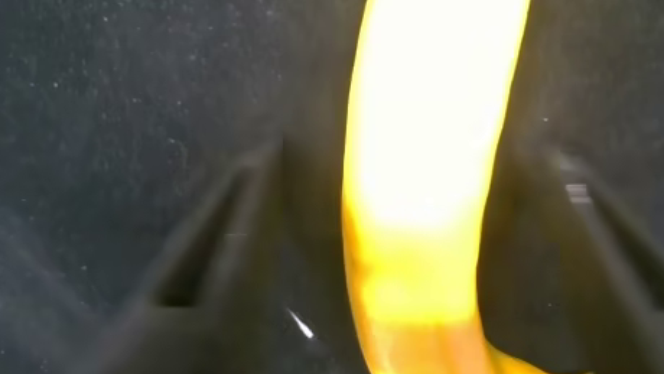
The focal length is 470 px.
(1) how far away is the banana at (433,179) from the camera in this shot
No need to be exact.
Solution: About 4 inches
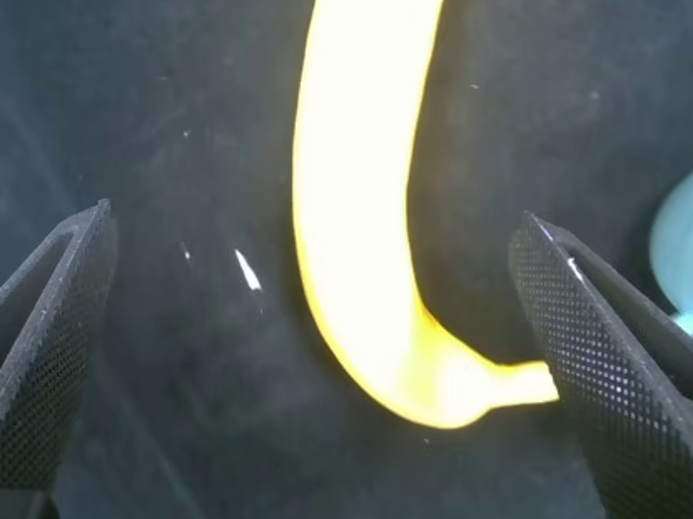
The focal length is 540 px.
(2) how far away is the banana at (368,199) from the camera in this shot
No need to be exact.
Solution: About 6 inches
